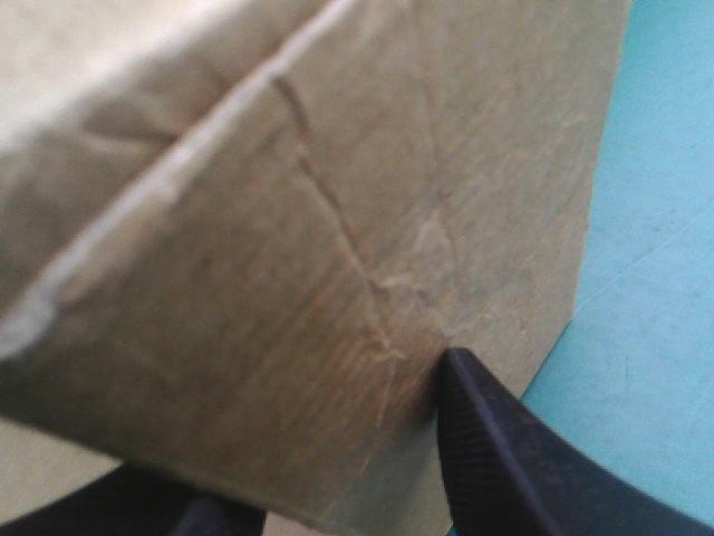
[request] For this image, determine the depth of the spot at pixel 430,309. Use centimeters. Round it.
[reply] 10 cm
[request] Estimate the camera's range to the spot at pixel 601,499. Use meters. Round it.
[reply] 0.07 m
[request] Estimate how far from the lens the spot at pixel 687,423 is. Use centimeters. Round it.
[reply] 19 cm
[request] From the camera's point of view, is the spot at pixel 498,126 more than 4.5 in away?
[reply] nope
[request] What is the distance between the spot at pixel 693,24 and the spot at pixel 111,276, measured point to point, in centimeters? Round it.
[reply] 28 cm
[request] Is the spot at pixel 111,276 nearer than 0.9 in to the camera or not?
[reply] nope
